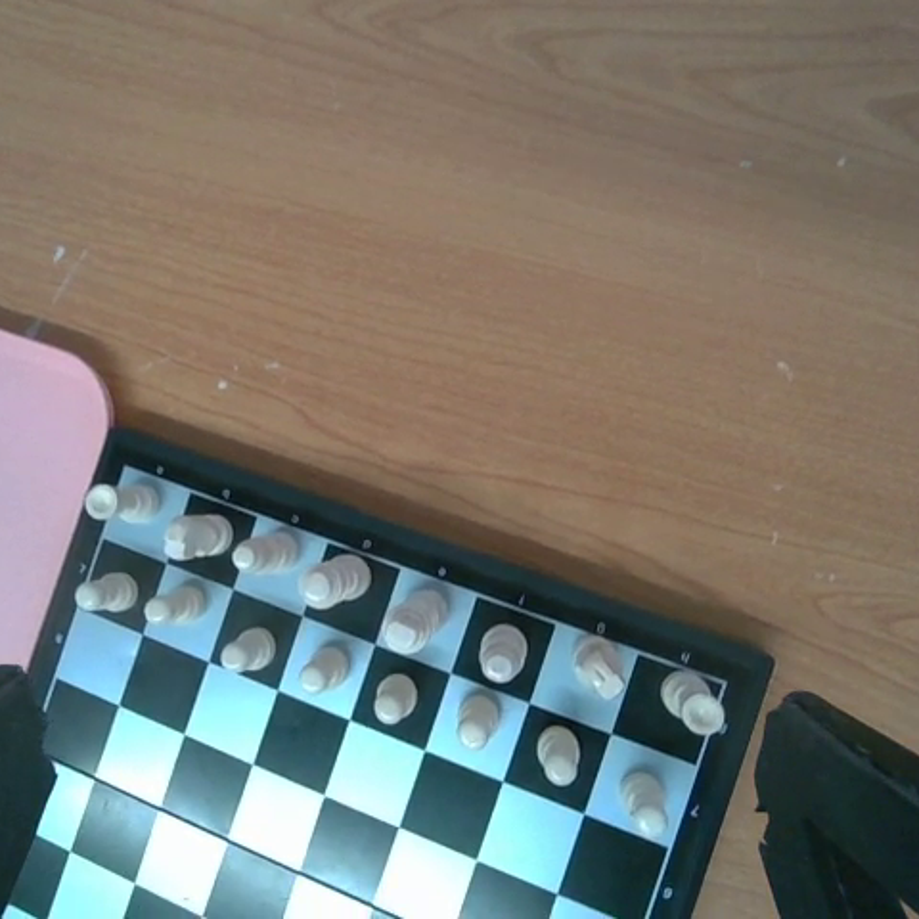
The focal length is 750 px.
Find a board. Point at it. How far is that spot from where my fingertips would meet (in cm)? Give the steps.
Where the fingertips would meet: pixel (407, 724), depth ≈ 9.5 cm
Board: pixel (221, 795), depth ≈ 30.3 cm
Forward = object depth − fingertip depth = 30.3 − 9.5 = 20.8 cm
Right of the fingertips ≈ -7.3 cm
Down from the fingertips ≈ 10.3 cm
Total distance = √(forward² + right² + down²) = √(20.8² + (-7.3)² + 10.3²) = 24.3 cm
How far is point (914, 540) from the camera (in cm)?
28.1
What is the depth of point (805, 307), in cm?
29.4
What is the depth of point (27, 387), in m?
0.348
